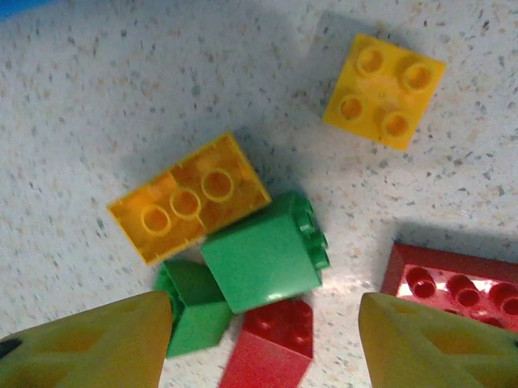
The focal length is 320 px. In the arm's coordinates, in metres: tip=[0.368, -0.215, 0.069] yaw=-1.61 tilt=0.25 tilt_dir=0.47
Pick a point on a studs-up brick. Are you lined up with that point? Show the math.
Studs-up brick: at (272, 356)
Spot straight below the gripper: (272, 267)
Gap right in the image ≈ 0.000 m
Gap up in the image ≈ -0.041 m
Image right, in the arm's axes = (cos(yaw), sin(yaw)) = (cos(-1.61), sin(-1.61)) = (-0.039, -0.999)
Image up, in the arm's axes = (-sin(yaw), cos(yaw)) = (0.999, -0.039)
Move = gap right * image right + gap up * image up = 0.000 * (-0.039, -0.999) + (-0.041) * (0.999, -0.039) = (-0.041, 0.002) m
New position = tip + move = (0.368, -0.215) + (-0.041, 0.002) = (0.327, -0.213) m
Length of the move = sqrt((-0.041)^2 + 0.002^2) = 0.041 m
Lined up (within 0.02 m)? 0.041 >= 0.02, so no
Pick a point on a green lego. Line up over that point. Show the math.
Green lego: at (265, 260)
Spot straight below the gripper: (272, 267)
Gap right in the image ≈ -0.003 m
Gap up in the image ≈ 0.003 m
Image right, in the arm's axes = (cos(yaw), sin(yaw)) = (cos(-1.61), sin(-1.61)) = (-0.039, -0.999)
Image up, in the arm's axes = (-sin(yaw), cos(yaw)) = (0.999, -0.039)
Move = gap right * image right + gap up * image up = -0.003 * (-0.039, -0.999) + 0.003 * (0.999, -0.039) = (0.003, 0.003) m
New position = tip + move = (0.368, -0.215) + (0.003, 0.003) = (0.371, -0.212) m
Length of the move = sqrt(0.003^2 + 0.003^2) = 0.004 m
Lined up before the move (within 0.02 m)? 0.004 < 0.02, so yes
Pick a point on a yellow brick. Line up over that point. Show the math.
Yellow brick: at (213, 187)
Spot straight below the gripper: (272, 267)
Gap right in the image ≈ -0.025 m
Gap up in the image ≈ 0.028 m
Image right, in the arm's axes = (cos(yaw), sin(yaw)) = (cos(-1.61), sin(-1.61)) = (-0.039, -0.999)
Image up, in the arm's axes = (-sin(yaw), cos(yaw)) = (0.999, -0.039)
Move = gap right * image right + gap up * image up = -0.025 * (-0.039, -0.999) + 0.028 * (0.999, -0.039) = (0.029, 0.024) m
New position = tip + move = (0.368, -0.215) + (0.029, 0.024) = (0.397, -0.191) m
Length of the move = sqrt(0.029^2 + 0.024^2) = 0.038 m
Lined up before the move (within 0.02 m)? 0.038 >= 0.02, so no
